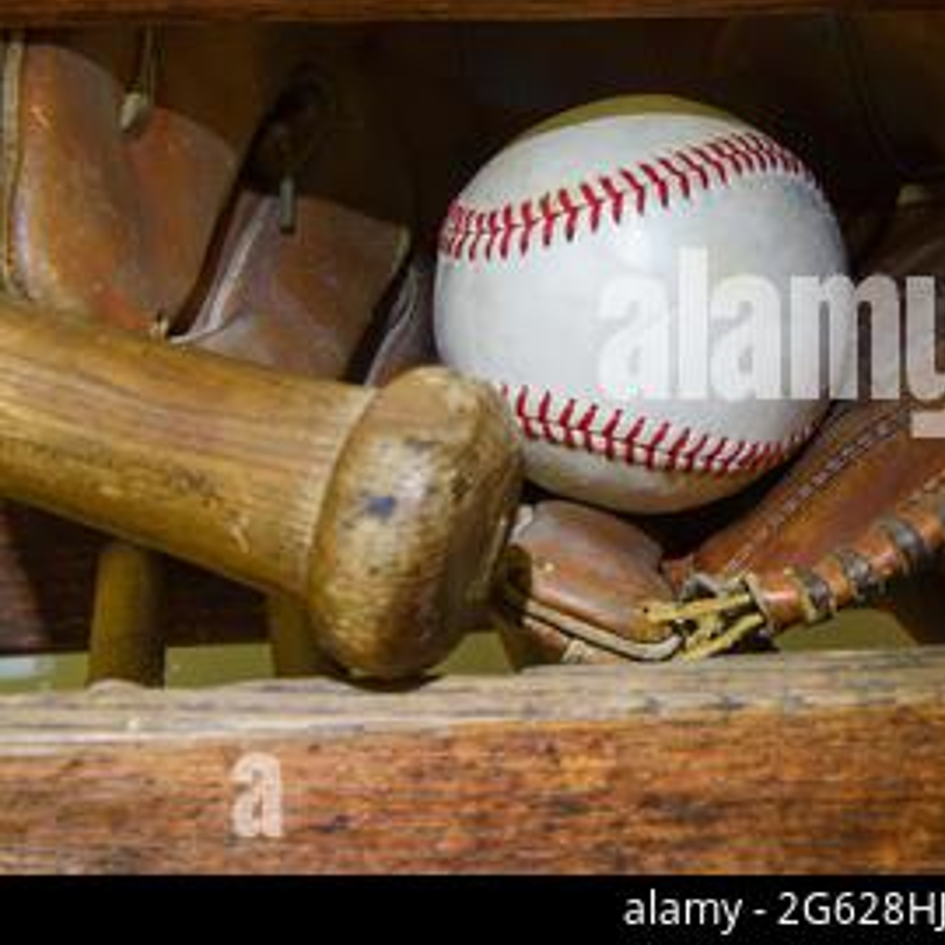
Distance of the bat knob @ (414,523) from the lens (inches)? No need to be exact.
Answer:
20 inches
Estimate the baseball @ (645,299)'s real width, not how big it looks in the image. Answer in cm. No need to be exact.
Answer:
7 centimeters
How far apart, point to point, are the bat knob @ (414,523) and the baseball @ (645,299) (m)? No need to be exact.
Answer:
0.09 meters
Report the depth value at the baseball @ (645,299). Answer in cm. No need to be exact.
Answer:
58 centimeters
